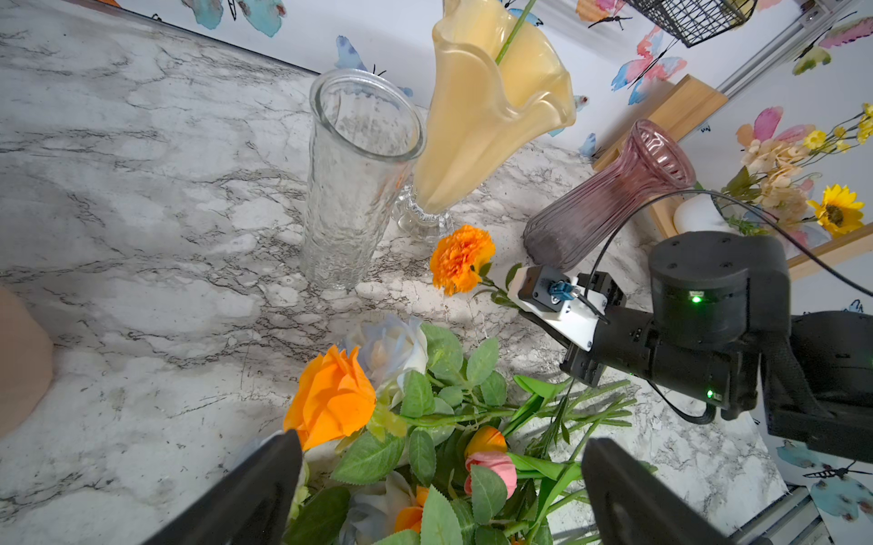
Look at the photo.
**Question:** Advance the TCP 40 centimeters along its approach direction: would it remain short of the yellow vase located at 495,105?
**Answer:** nope

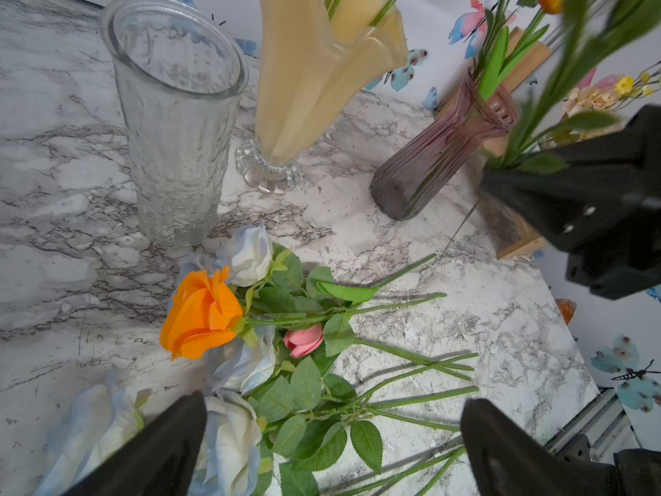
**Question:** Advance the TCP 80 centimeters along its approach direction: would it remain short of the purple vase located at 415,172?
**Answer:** nope

